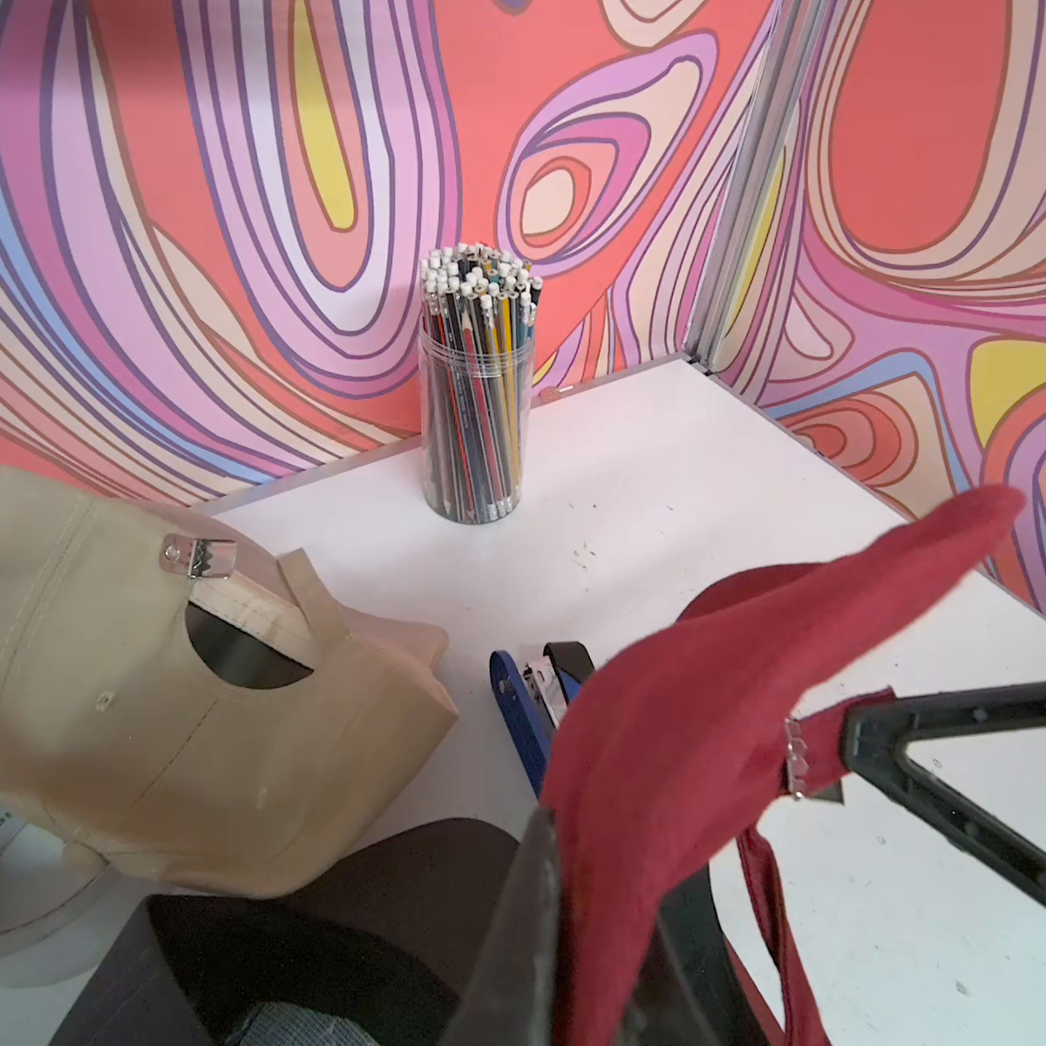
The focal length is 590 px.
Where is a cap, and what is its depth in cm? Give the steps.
Position in the image: (220, 782)
Edge pixels: (122, 871), (244, 537)
Size in pixels = sqrt((244 - 122)^2 + (871 - 537)^2) = 356 px
Physical size ≈ 16.4 cm
Depth = focal length * physical size / size in pixels = 590 * 16.4 / 356 = 27.2 cm
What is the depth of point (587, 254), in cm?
60.4
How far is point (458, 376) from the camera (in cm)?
40.6
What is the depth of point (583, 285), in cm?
62.4
